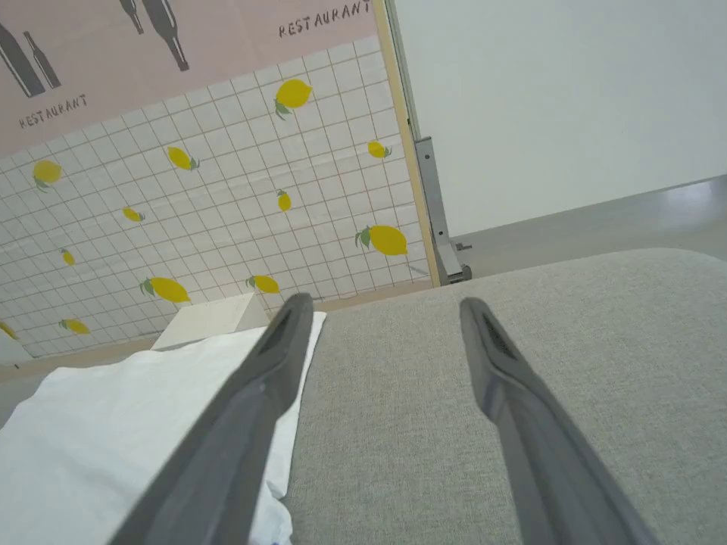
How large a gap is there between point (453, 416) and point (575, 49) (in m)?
0.932

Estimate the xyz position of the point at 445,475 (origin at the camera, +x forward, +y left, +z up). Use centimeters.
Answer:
(21.9, -4.9, -12.1)

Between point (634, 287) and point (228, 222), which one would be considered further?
point (228, 222)

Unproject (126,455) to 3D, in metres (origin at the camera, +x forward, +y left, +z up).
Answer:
(0.307, 0.195, -0.151)

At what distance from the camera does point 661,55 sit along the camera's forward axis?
2.677ft

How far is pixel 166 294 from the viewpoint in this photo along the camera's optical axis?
1.004 meters

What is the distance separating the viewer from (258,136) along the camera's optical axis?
780mm

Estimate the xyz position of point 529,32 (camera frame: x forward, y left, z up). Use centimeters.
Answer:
(80.6, -37.0, 53.5)

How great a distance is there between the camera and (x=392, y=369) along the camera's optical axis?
30.9 centimetres

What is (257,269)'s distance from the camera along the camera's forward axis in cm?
95.1

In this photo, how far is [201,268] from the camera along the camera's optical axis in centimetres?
95.7

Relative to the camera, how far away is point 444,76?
0.863m

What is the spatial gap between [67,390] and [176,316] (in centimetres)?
59.2

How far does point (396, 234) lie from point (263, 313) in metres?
0.418

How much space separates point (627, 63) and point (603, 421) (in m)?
0.959

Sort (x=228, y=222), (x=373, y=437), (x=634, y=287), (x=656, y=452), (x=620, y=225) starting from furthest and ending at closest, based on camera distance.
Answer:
(x=620, y=225), (x=228, y=222), (x=634, y=287), (x=373, y=437), (x=656, y=452)

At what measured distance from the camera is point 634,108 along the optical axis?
34.56 inches

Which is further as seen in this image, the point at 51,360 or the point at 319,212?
the point at 51,360

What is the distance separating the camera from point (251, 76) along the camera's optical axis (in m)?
0.721

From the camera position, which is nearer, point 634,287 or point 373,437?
point 373,437

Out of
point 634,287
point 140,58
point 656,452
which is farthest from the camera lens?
point 140,58

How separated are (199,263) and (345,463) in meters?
0.824

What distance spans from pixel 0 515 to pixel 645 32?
1286 millimetres
